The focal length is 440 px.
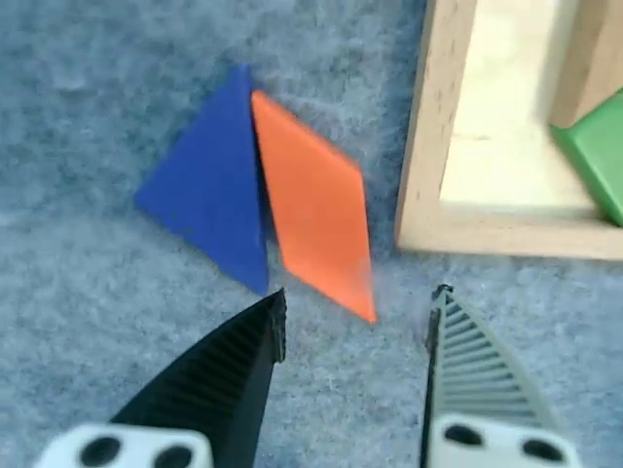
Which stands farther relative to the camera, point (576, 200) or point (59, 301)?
point (59, 301)

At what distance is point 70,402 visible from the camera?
0.17 meters

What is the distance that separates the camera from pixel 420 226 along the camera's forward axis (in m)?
0.12

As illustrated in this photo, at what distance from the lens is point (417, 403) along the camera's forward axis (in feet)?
0.53

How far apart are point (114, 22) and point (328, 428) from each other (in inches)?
5.90

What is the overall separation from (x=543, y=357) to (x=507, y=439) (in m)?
0.09

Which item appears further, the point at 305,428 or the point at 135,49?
the point at 305,428

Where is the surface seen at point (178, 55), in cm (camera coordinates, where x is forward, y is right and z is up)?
(11.1, -3.4, 4.5)

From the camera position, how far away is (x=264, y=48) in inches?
4.31

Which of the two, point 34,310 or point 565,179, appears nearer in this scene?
point 565,179

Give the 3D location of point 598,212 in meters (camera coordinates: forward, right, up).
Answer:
(0.123, 0.080, 0.006)

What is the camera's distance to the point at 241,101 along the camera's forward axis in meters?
0.11

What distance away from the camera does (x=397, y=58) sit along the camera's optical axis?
110 mm

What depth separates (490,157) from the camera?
0.386ft

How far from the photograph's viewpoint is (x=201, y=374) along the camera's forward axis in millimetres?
94

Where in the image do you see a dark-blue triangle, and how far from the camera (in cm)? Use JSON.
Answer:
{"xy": [210, 190], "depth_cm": 11.5}

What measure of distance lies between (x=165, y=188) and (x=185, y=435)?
0.208 ft

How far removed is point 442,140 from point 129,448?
0.09m
